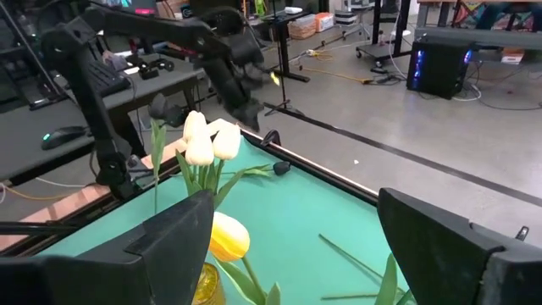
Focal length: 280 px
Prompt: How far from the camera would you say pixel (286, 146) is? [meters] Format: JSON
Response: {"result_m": 2.39}

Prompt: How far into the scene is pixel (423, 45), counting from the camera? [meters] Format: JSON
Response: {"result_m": 2.69}

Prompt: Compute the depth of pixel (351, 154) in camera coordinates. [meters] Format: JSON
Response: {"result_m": 2.19}

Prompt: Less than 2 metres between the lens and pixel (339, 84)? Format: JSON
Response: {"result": false}

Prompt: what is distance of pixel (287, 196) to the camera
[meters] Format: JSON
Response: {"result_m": 0.67}

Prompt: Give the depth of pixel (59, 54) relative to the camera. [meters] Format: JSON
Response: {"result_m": 0.49}

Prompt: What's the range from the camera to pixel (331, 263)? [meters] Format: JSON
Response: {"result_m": 0.51}

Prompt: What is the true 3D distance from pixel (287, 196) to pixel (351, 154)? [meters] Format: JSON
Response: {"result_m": 1.63}

